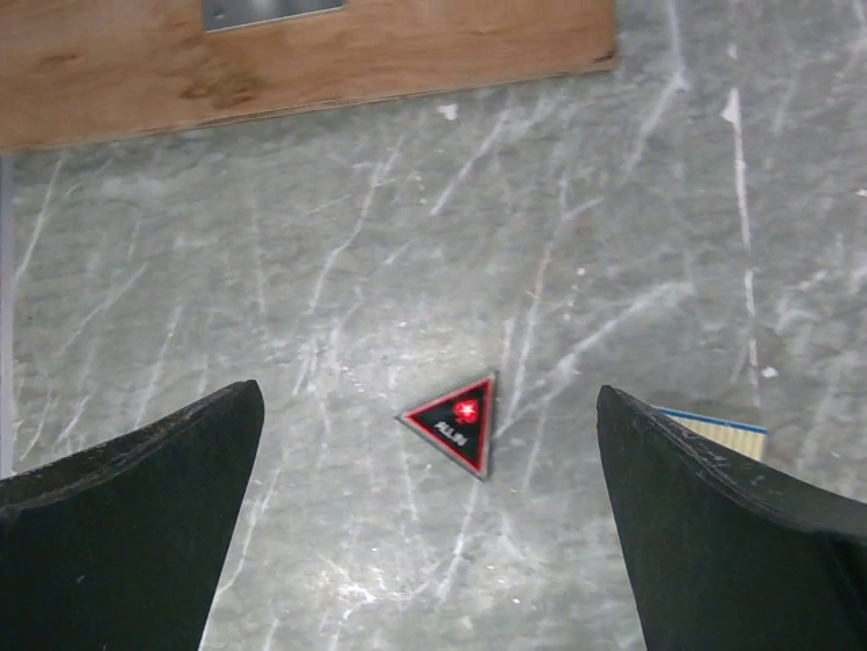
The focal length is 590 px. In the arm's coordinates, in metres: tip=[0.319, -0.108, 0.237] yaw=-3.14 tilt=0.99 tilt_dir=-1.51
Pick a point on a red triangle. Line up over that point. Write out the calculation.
Red triangle: pixel (450, 421)
Spot straight below the gripper: (474, 391)
Offset right in the image ≈ -0.016 m
Offset up in the image ≈ -0.019 m
Image right, in the arm's axes = (cos(yaw), sin(yaw)) = (cos(-3.14), sin(-3.14)) = (-1.000, -0.002)
Image up, in the arm's axes = (-sin(yaw), cos(yaw)) = (0.002, -1.000)
Move = offset right × image right + offset up × image up = -0.016 × (-1.000, -0.002) + (-0.019) × (0.002, -1.000) = (0.016, 0.019) m
Goal = tip + move = (0.319, -0.108) + (0.016, 0.019) = (0.335, -0.089) m
Distance to move = √(0.016² + 0.019²) = 0.025 m
Lined up already (within 0.02 m)? 0.025 ≥ 0.02, so no
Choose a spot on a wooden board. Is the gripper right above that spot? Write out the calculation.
Wooden board: pixel (107, 68)
Spot straight below the gripper: (474, 391)
Offset right in the image ≈ -0.258 m
Offset up in the image ≈ 0.219 m
Image right, in the arm's axes = (cos(yaw), sin(yaw)) = (cos(-3.14), sin(-3.14)) = (-1.000, -0.002)
Image up, in the arm's axes = (-sin(yaw), cos(yaw)) = (0.002, -1.000)
Move = offset right × image right + offset up × image up = -0.258 × (-1.000, -0.002) + 0.219 × (0.002, -1.000) = (0.258, -0.218) m
Goal = tip + move = (0.319, -0.108) + (0.258, -0.218) = (0.577, -0.326) m
Distance to move = √(0.258² + (-0.218)²) = 0.338 m
Lined up (within 0.02 m)? 0.338 ≥ 0.02, so no
